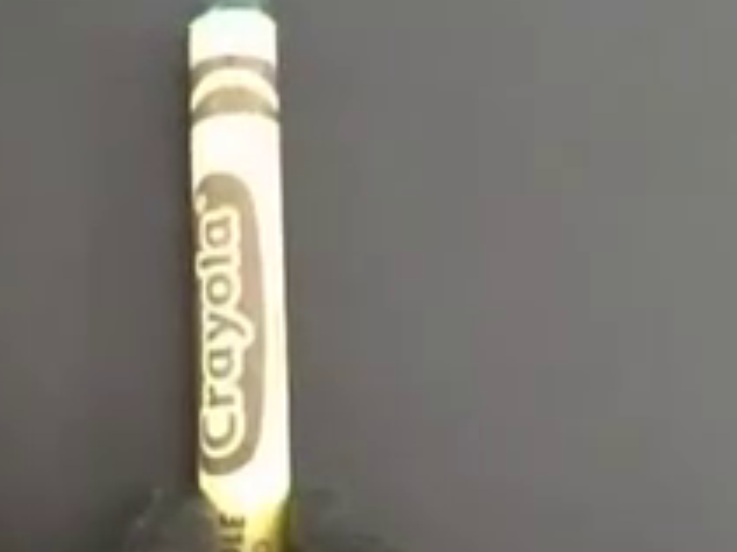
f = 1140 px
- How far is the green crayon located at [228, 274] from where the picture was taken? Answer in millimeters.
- 109 mm
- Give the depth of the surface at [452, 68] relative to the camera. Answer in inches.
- 5.0 in
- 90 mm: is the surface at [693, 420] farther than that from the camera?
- Yes
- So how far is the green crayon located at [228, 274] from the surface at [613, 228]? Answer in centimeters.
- 4.3 cm
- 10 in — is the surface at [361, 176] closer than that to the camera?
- Yes
